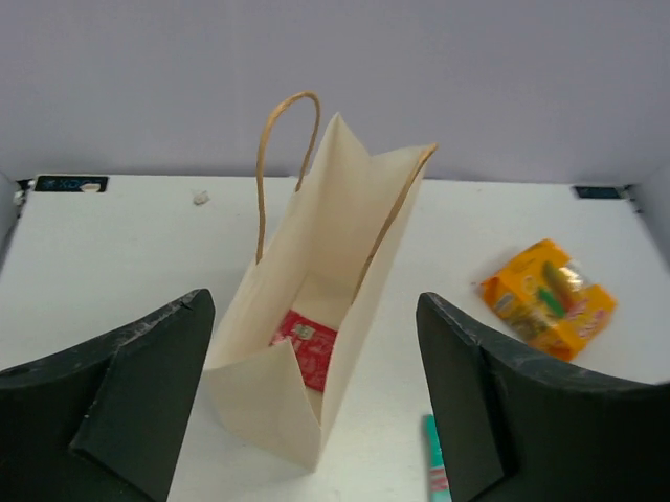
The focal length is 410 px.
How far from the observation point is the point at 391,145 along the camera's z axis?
27.62 inches

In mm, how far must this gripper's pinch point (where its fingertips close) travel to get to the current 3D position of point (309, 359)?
411

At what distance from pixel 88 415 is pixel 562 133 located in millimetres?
811

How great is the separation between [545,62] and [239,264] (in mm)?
537

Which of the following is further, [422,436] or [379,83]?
[379,83]

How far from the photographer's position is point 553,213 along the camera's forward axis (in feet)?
2.54

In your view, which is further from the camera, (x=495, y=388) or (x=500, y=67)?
(x=500, y=67)

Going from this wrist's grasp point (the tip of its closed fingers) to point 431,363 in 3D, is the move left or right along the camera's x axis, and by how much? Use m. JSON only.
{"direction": "right", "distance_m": 0.039}

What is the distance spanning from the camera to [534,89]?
0.62m

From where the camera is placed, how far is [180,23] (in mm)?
488

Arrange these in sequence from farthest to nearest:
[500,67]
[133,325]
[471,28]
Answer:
[500,67]
[471,28]
[133,325]

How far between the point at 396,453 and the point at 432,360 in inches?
17.92

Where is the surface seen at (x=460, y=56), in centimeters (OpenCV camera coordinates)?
(18.4, -27.4, 56.4)

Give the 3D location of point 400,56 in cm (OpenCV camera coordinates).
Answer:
(10.0, -27.0, 55.7)

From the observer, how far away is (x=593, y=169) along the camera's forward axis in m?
0.80

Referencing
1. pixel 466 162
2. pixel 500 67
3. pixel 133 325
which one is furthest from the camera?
pixel 466 162

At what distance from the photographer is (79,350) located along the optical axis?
0.297 feet

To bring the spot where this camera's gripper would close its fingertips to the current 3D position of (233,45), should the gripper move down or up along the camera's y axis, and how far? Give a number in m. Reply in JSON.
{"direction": "up", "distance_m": 0.285}

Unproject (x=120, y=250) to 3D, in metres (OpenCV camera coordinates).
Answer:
(-0.312, -0.007, 0.619)

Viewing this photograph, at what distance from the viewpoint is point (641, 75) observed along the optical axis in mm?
614

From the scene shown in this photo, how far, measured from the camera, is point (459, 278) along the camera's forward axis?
2.201 feet

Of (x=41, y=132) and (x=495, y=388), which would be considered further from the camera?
(x=41, y=132)

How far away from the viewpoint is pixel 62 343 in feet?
1.77

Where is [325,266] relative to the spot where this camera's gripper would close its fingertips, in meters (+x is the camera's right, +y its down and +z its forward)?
(0.003, -0.001, 0.434)

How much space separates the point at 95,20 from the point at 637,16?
67.8 centimetres

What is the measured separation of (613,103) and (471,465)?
76.5 centimetres

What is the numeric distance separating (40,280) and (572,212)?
2.982ft
